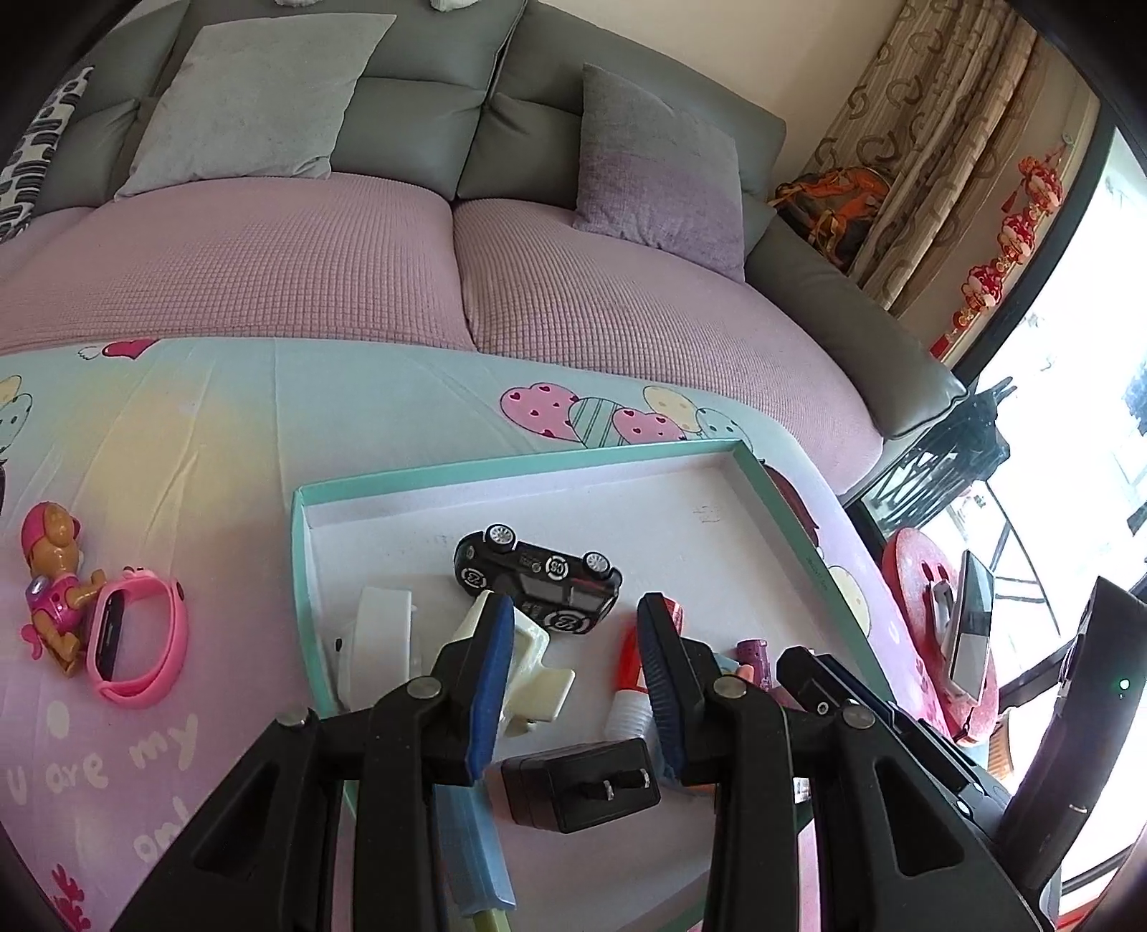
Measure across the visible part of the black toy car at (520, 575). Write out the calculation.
True span ≈ 7.1 cm
Edges: (454, 556), (614, 603)
Apparent span = √((614 − 454)² + (603 − 556)²) = 167 px
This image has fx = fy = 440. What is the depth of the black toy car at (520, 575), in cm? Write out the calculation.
Distance from the camera = focal length × true span / apparent span = 440 × 7.1 / 167 = 18.7 cm
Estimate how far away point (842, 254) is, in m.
0.96
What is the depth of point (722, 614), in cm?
23.9
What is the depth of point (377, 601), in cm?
13.5
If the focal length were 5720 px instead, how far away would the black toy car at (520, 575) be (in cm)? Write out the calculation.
Distance from the camera = focal length × true span / apparent span = 5720 × 7.1 / 167 = 243.2 cm
